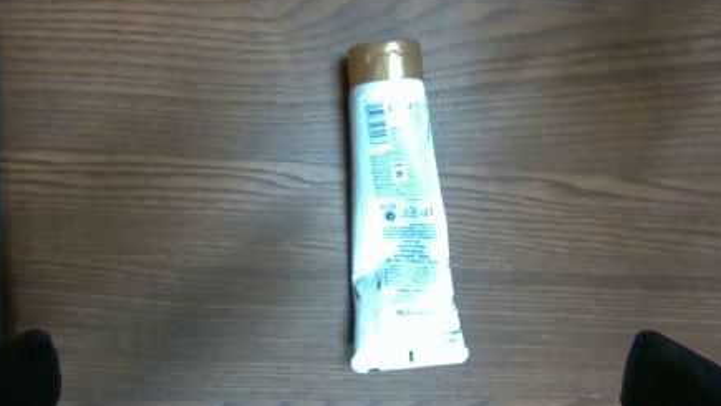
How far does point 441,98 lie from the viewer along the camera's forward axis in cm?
38.0

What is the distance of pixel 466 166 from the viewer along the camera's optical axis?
384mm

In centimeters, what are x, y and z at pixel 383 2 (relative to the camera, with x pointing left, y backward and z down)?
(-1.6, -37.0, -14.1)

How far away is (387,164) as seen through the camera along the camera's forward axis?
0.332 meters

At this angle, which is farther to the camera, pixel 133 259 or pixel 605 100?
pixel 605 100

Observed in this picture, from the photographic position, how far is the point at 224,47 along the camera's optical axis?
35.2cm

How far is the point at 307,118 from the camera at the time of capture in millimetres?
363

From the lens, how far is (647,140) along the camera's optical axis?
1.341 ft

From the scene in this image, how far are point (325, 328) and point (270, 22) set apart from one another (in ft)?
0.694

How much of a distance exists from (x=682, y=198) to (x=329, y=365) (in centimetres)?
29.0

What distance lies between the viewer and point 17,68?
329 millimetres

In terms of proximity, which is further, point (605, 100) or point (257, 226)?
point (605, 100)

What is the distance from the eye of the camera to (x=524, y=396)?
0.397m

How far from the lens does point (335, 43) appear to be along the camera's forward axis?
365 mm

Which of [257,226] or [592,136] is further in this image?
[592,136]

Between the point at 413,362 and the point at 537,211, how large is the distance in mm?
140

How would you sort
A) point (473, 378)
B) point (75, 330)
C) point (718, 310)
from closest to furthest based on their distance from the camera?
point (75, 330)
point (473, 378)
point (718, 310)

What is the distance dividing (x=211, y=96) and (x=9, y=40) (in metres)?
0.134

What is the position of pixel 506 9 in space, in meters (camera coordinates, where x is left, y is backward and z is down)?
(-0.105, -0.387, -0.140)

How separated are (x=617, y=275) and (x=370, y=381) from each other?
0.645 ft

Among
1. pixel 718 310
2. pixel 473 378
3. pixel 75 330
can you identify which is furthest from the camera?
pixel 718 310

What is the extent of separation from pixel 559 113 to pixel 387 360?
0.701 ft

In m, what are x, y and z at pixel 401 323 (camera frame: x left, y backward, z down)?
(-0.026, -0.347, 0.076)
